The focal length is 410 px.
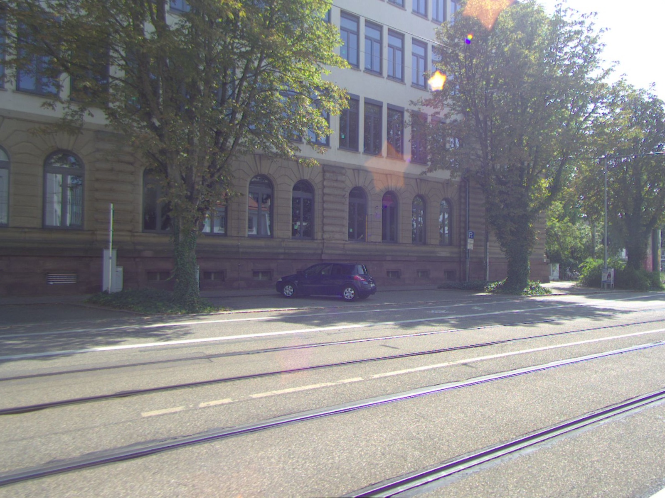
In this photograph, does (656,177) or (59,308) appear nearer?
(59,308)

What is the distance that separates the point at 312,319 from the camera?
990cm

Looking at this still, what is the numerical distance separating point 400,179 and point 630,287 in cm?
1565

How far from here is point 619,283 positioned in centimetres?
2485

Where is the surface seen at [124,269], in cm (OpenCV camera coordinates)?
(-830, 78, 1700)

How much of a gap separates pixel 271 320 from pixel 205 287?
9.38 metres

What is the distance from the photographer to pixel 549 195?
19.9 meters

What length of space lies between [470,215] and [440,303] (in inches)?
558

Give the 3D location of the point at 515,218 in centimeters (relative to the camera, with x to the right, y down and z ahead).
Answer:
(945, -151, 2051)

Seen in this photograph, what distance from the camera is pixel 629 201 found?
85.3 feet

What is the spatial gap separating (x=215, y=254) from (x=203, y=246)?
59cm

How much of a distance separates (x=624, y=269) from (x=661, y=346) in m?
22.5

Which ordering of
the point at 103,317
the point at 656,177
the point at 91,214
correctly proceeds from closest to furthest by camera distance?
the point at 103,317 < the point at 91,214 < the point at 656,177

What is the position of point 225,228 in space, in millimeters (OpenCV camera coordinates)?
(-4899, -914, 19272)

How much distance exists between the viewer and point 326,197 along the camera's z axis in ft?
70.8

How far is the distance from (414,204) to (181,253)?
1598cm

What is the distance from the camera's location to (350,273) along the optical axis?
1566cm

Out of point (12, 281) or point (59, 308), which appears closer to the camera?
point (59, 308)

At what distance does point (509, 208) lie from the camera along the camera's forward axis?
20215 millimetres

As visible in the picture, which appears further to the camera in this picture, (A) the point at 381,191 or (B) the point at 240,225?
(A) the point at 381,191

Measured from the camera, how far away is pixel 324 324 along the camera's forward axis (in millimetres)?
9144

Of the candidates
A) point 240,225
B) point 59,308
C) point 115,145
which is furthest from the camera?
point 240,225

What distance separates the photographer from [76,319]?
10.2 m
